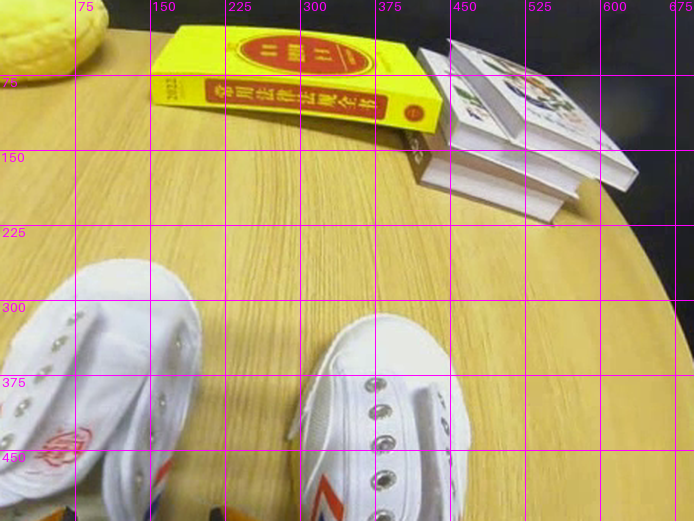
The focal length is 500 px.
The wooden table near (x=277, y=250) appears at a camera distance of 32.8 centimetres.
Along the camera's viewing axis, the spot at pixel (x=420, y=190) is 43.3 centimetres out.
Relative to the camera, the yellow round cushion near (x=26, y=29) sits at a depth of 34.6 centimetres.
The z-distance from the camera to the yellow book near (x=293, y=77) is 41.2 centimetres.
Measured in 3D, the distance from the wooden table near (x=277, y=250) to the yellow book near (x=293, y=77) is 19.3 centimetres.
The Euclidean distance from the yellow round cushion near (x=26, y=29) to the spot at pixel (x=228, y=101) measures 20.3 centimetres.
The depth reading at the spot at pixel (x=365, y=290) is 32.5 centimetres.
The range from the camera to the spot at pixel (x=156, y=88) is 40.6 centimetres.
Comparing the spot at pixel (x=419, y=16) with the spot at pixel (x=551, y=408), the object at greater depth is the spot at pixel (x=419, y=16).
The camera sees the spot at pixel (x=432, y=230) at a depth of 39.6 centimetres.
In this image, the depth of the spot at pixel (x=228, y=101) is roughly 41.9 centimetres.
